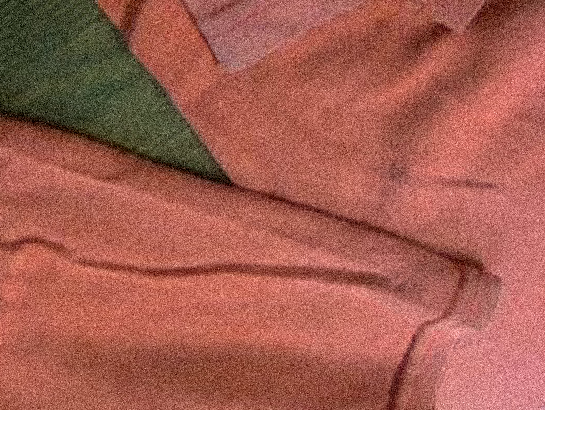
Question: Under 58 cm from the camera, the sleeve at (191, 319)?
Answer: Yes.

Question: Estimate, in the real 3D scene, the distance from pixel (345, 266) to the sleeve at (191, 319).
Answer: 5.6 cm.

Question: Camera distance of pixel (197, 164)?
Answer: 21.2 cm.

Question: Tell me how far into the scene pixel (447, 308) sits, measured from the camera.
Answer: 23.5 cm.

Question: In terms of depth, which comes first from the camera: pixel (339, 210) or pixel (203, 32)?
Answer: Pixel (203, 32).

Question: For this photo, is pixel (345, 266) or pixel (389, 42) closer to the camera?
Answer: Pixel (389, 42).

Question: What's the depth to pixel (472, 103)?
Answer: 20.5 cm.

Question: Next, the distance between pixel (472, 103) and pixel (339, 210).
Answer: 5.2 cm.

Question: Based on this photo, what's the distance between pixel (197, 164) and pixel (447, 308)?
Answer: 9.8 cm.

